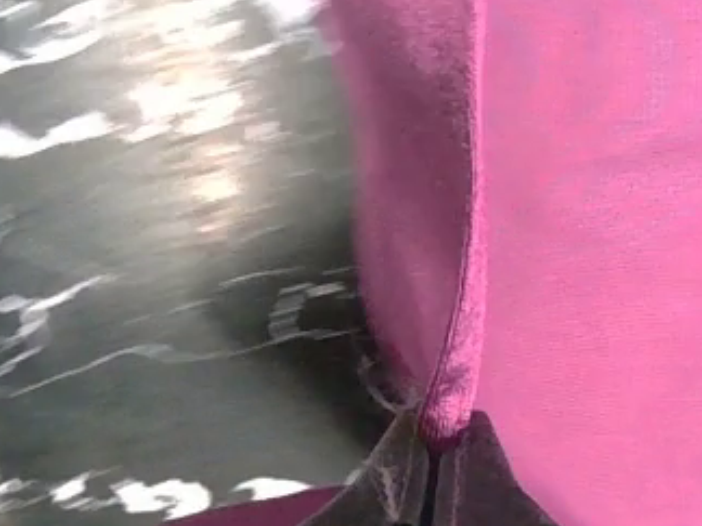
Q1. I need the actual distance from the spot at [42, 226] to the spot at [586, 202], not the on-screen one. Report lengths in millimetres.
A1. They're about 137 mm apart.

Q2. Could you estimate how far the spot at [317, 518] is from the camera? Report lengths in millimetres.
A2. It's roughly 97 mm from the lens.

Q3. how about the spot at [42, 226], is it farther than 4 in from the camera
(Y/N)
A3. Y

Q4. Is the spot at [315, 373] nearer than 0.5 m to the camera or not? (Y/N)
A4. Y

